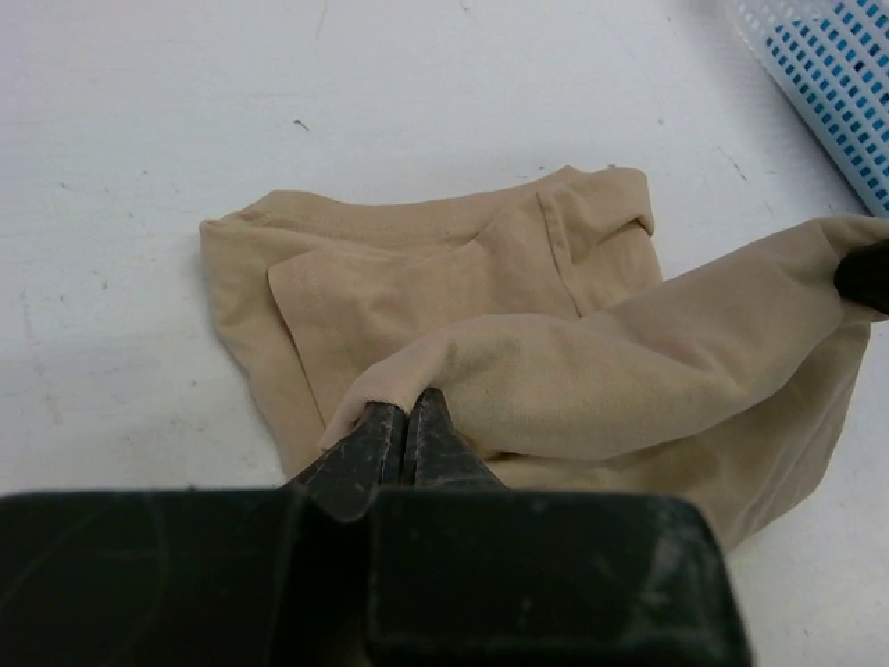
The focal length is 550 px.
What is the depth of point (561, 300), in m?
0.291
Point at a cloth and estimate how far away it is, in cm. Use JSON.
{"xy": [588, 374], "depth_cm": 17.0}
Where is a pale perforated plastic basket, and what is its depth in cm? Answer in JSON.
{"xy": [823, 49], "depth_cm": 41.0}
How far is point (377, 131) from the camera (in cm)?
32.8
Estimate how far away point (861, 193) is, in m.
0.417
